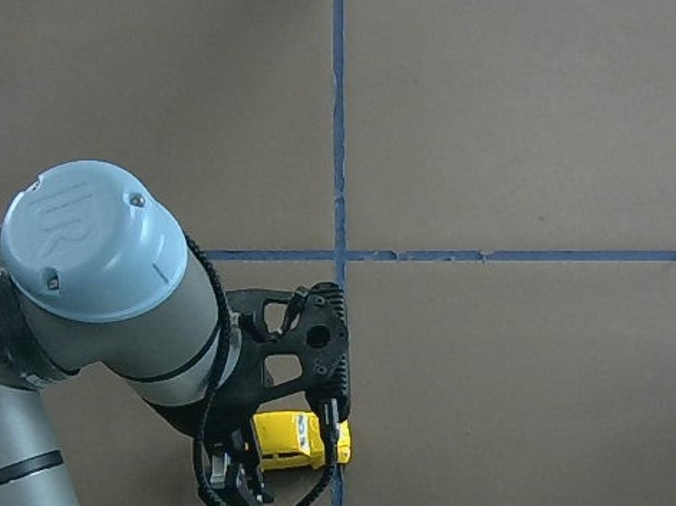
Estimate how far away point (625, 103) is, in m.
0.958
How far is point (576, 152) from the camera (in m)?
0.938
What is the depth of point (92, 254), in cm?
46.0
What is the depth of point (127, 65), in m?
0.974
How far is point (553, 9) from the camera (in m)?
0.993
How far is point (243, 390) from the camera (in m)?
0.589
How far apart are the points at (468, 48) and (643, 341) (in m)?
0.342
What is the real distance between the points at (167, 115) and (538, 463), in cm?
47.3
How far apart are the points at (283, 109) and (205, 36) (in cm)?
11.3
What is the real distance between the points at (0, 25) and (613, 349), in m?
0.663
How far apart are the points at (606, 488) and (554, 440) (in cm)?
5.7
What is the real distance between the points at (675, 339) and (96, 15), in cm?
63.3
